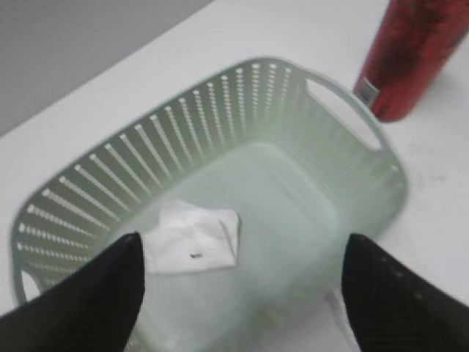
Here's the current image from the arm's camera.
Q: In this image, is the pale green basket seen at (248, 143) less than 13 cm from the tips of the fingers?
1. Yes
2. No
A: 2
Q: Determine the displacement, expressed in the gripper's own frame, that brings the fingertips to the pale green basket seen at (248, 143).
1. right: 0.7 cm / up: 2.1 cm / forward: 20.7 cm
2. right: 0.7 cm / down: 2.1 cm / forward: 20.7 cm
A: 2
